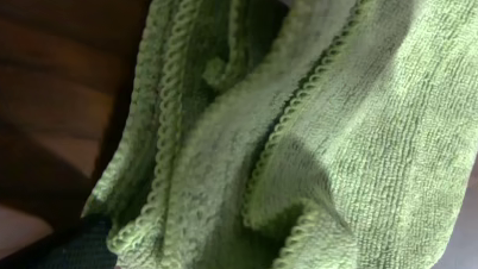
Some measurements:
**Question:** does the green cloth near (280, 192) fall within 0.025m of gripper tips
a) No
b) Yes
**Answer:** b

